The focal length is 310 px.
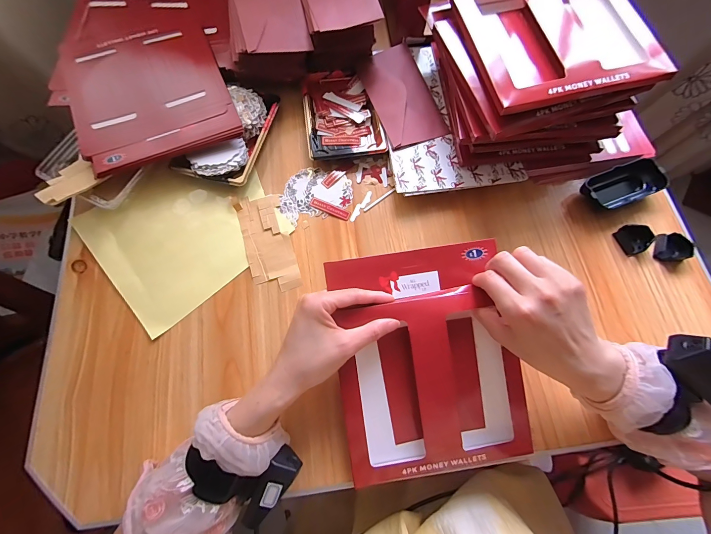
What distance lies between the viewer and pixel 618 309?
0.391 meters

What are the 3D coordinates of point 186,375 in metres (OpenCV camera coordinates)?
(-0.201, 0.128, 0.364)

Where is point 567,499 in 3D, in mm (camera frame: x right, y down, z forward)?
(425, 465, 614)

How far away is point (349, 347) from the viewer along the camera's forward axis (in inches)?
11.59

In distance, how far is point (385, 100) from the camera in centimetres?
44.7

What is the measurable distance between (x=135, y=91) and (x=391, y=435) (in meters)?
0.568

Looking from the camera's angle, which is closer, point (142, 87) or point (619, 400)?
point (619, 400)

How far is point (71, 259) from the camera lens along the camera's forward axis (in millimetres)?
406

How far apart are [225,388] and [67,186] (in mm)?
332

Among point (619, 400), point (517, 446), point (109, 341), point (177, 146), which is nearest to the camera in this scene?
point (619, 400)

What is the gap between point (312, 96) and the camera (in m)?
0.476

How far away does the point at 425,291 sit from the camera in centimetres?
33.9

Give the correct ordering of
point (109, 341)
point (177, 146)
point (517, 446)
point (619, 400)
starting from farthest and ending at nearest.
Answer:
point (177, 146) > point (109, 341) > point (517, 446) > point (619, 400)

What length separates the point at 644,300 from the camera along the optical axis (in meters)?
0.394

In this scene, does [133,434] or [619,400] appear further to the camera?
[133,434]

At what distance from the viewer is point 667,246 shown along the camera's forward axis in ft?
1.338

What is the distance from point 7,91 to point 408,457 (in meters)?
1.165

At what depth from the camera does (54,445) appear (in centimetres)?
34.0

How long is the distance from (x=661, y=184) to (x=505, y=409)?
39.0 cm

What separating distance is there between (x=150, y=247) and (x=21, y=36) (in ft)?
1.852

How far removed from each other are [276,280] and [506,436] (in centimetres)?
31.9

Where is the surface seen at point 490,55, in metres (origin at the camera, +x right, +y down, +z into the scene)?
(0.153, -0.240, 0.347)
